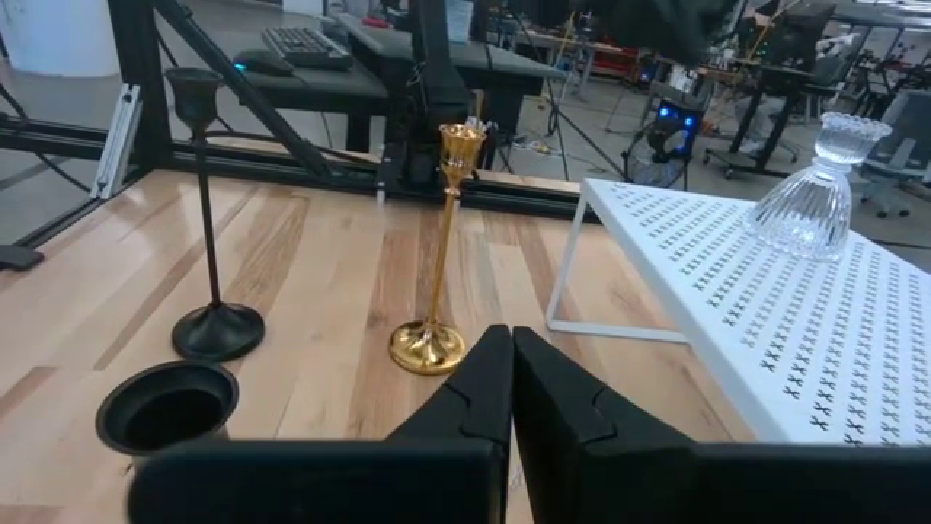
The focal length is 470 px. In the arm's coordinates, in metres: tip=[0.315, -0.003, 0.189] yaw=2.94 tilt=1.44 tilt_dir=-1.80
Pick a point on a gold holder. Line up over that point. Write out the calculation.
Gold holder: pixel (428, 344)
Where the gripper would land: below the image
Gap right in the image ≈ -0.013 m
Gap up in the image ≈ 0.231 m
Image right, in the arm's axes = (cos(yaw), sin(yaw)) = (cos(2.94), sin(2.94)) = (-0.980, 0.200)
Image up, in the arm's axes = (-sin(yaw), cos(yaw)) = (-0.200, -0.980)
Move = gap right · image right + gap up · image up = -0.013 · (-0.980, 0.200) + 0.231 · (-0.200, -0.980) = (-0.033, -0.229) m
Goal = tip + move = (0.315, -0.003) + (-0.033, -0.229) = (0.282, -0.232) m
Length of the move = √((-0.033)² + (-0.229)²) = 0.231 m
Lined up already (within 0.02 m)? 0.231 ≥ 0.02, so no
